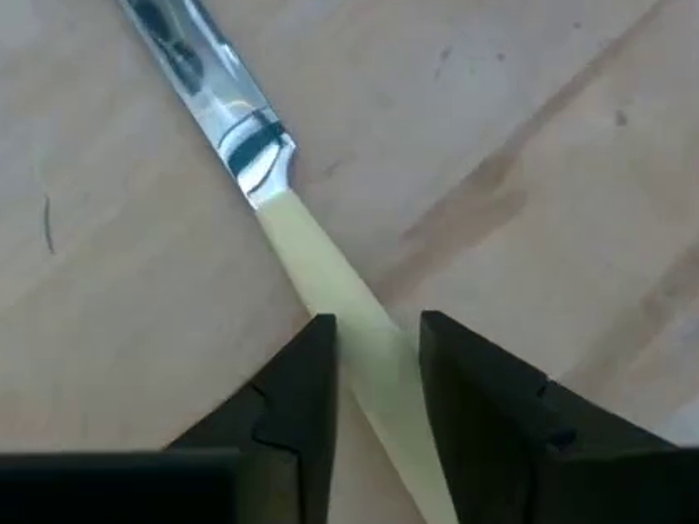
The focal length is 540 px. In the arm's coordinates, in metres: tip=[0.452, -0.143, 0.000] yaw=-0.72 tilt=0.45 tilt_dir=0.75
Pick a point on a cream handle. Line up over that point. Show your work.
Cream handle: at (317, 257)
Where the gripper would land: (372, 331)
Error right in the image: about -0.010 m
Error up in the image: about 0.015 m
Image right, in the arm's axes = (cos(yaw), sin(yaw)) = (cos(-0.72), sin(-0.72)) = (0.752, -0.659)
Image up, in the arm's axes = (-sin(yaw), cos(yaw)) = (0.659, 0.752)
Move = error right * image right + error up * image up = -0.010 * (0.752, -0.659) + 0.015 * (0.659, 0.752) = (0.002, 0.018) m
New position = tip + move = (0.452, -0.143) + (0.002, 0.018) = (0.454, -0.125) m
Distance to move = sqrt(0.002^2 + 0.018^2) = 0.018 m
Lined up before moving (within 0.02 m)? 0.018 < 0.02, so yes
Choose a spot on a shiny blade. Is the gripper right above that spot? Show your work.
Shiny blade: at (177, 32)
Where the gripper would land: (372, 331)
Error right in the image: about -0.041 m
Error up in the image: about 0.064 m
Image right, in the arm's axes = (cos(yaw), sin(yaw)) = (cos(-0.72), sin(-0.72)) = (0.752, -0.659)
Image up, in the arm's axes = (-sin(yaw), cos(yaw)) = (0.659, 0.752)
Move = error right * image right + error up * image up = -0.041 * (0.752, -0.659) + 0.064 * (0.659, 0.752) = (0.011, 0.075) m
New position = tip + move = (0.452, -0.143) + (0.011, 0.075) = (0.463, -0.068) m
Distance to move = sqrt(0.011^2 + 0.075^2) = 0.076 m
Lined up (within 0.02 m)? 0.076 >= 0.02, so no
